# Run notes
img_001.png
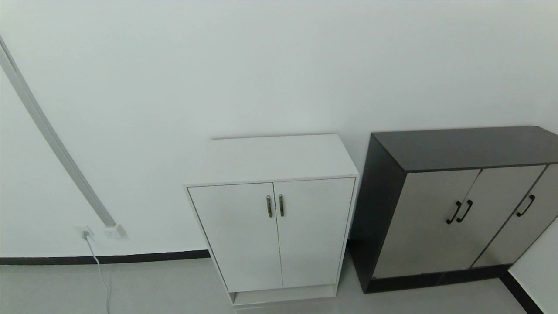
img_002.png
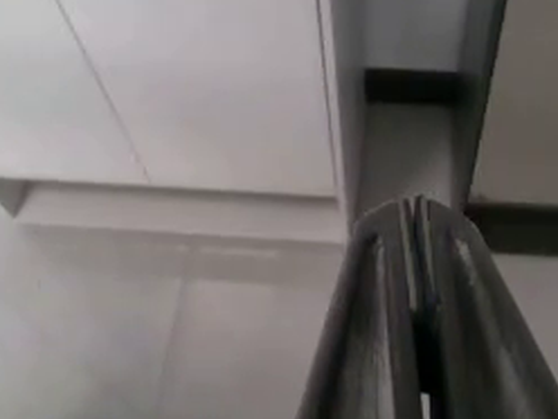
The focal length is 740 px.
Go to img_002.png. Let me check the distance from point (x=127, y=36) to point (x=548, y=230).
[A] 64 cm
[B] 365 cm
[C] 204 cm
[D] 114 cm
A
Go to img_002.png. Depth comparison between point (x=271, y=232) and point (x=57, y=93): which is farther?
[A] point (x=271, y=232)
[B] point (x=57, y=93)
A
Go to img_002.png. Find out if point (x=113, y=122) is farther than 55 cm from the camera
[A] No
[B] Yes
B
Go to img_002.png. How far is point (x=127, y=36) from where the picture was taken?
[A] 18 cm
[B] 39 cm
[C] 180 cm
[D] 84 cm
D
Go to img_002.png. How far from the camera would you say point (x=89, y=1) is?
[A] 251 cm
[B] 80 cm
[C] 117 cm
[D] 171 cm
B
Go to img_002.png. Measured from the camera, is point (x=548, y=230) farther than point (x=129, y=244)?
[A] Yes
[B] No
B
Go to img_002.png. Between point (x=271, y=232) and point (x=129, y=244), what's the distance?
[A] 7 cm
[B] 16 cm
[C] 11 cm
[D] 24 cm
D
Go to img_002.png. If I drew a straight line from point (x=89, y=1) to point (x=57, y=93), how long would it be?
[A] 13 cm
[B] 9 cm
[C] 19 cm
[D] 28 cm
C
